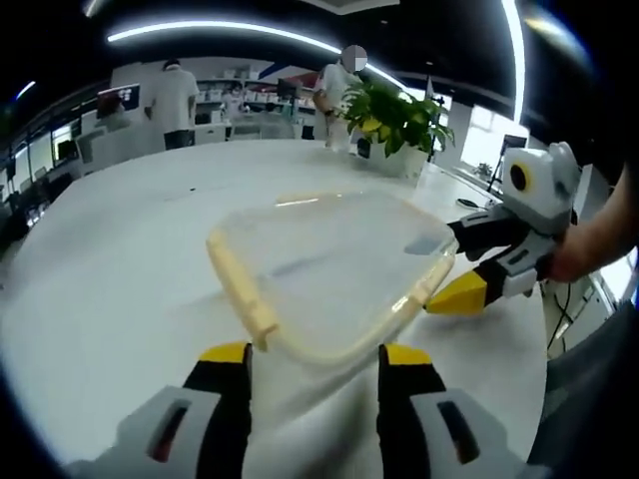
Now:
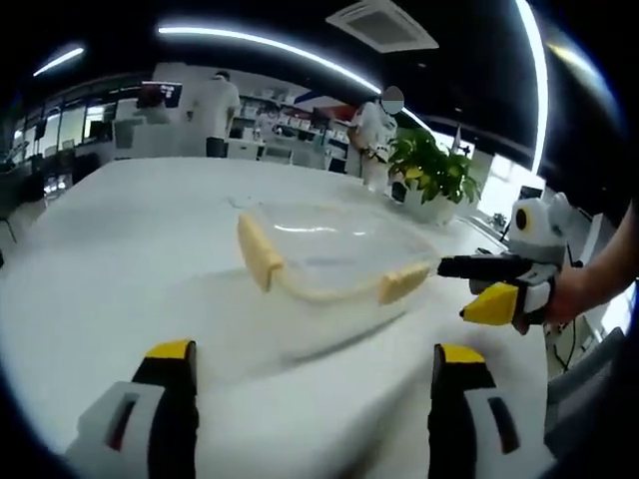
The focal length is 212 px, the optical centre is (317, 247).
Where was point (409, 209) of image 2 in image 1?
[376, 164]
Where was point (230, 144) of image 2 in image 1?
[196, 131]
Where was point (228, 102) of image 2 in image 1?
[187, 90]
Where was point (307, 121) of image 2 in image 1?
[274, 93]
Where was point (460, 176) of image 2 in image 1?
[427, 122]
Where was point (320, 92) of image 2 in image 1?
[285, 63]
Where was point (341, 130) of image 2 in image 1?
[309, 96]
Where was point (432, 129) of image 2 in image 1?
[404, 84]
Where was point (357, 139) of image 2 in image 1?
[322, 102]
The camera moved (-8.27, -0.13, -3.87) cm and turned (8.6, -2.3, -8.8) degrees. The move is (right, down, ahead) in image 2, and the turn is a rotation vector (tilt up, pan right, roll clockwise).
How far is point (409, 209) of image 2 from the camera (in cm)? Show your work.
Match in image 1: (376, 164)
Lens distortion: too large to triangulate
Depth ≈ 71.8 cm
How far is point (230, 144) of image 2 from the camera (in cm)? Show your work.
Match in image 1: (196, 131)
Lens distortion: too large to triangulate
Depth ≈ 227.2 cm
